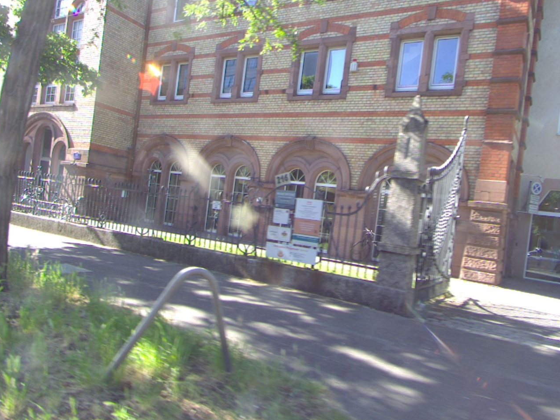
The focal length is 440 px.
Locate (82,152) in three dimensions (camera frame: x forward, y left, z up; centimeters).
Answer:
(1750, 776, 216)

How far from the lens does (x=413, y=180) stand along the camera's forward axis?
245 inches

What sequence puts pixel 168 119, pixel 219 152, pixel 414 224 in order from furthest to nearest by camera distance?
pixel 168 119, pixel 219 152, pixel 414 224

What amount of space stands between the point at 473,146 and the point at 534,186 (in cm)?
480

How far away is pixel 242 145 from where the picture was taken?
15831 mm

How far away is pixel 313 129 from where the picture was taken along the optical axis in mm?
14254

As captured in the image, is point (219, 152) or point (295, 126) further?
point (219, 152)

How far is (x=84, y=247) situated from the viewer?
9774 mm

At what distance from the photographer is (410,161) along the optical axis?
6.28 meters

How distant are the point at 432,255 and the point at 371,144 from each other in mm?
6424

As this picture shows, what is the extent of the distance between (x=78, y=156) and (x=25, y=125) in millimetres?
13675

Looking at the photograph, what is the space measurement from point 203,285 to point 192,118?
11.5 m

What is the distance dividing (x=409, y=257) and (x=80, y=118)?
15816 millimetres

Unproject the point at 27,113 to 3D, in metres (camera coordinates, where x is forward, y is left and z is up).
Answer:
(4.97, 2.80, 1.03)

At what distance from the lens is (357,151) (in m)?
13.3

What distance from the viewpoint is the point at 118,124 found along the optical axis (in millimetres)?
18310

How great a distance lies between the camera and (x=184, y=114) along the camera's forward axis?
1751cm

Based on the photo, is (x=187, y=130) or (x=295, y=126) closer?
(x=295, y=126)

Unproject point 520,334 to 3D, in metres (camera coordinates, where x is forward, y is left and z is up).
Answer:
(5.81, -3.30, -1.64)

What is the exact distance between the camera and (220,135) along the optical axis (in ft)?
53.7

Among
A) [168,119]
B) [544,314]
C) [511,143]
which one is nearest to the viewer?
[544,314]

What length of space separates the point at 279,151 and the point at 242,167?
1.93 m
